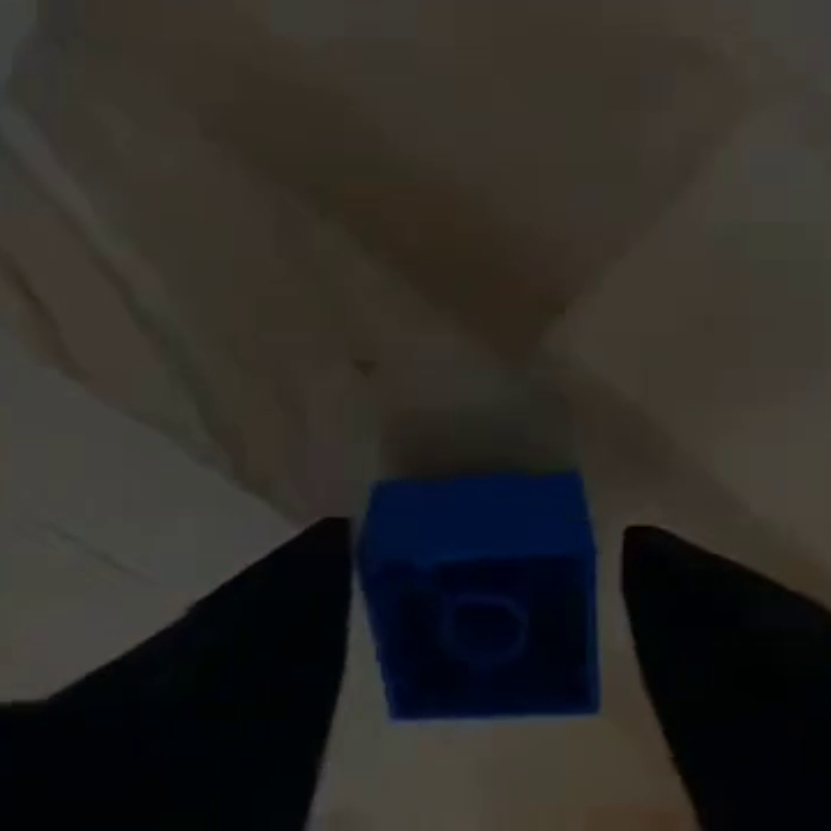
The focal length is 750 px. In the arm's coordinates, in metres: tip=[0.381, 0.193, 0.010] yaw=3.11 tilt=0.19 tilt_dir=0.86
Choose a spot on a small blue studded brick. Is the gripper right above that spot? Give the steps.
Small blue studded brick: at (474, 605)
Going straight down, the gripper lands at: (496, 545)
Gap right in the picture ≈ -0.003 m
Gap up in the picture ≈ -0.005 m
Picture right, in the arm's axes = (cos(yaw), sin(yaw)) = (cos(3.11), sin(3.11)) = (-1.000, 0.032)
Picture up, in the arm's axes = (-sin(yaw), cos(yaw)) = (-0.032, -1.000)
Move = gap right · picture right + gap up · picture up = -0.003 · (-1.000, 0.032) + (-0.005) · (-0.032, -1.000) = (0.003, 0.005) m
New position = tip + move = (0.381, 0.193) + (0.003, 0.005) = (0.384, 0.198) m
Distance to move = √(0.003² + 0.005²) = 0.006 m
Lined up (within 0.02 m)? 0.006 < 0.02, so yes
